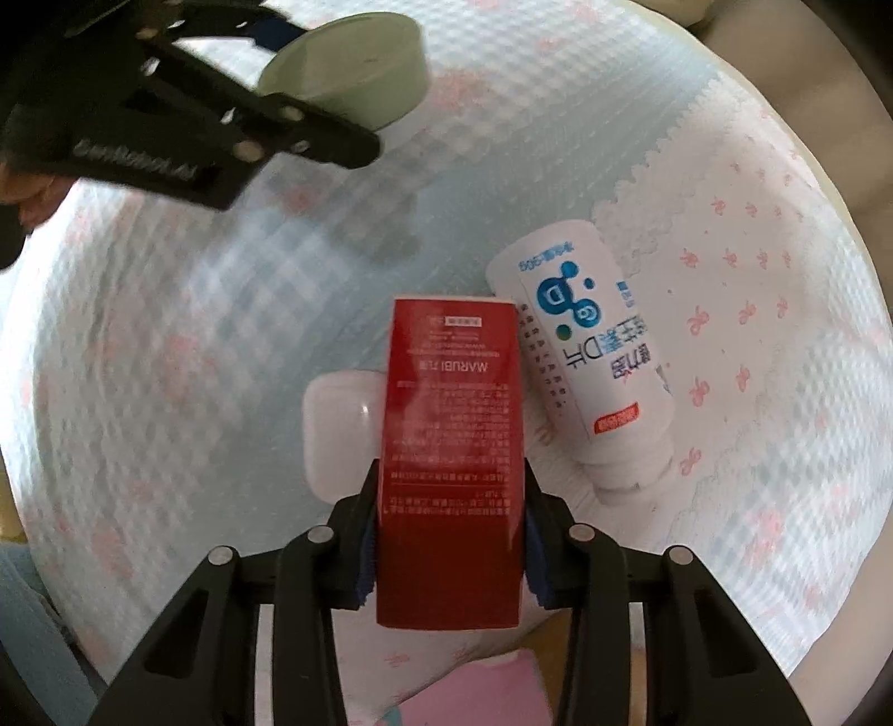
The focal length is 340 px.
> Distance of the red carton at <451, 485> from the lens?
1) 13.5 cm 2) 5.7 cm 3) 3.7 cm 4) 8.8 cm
4) 8.8 cm
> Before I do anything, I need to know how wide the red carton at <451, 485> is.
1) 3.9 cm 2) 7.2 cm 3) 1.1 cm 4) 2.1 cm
1) 3.9 cm
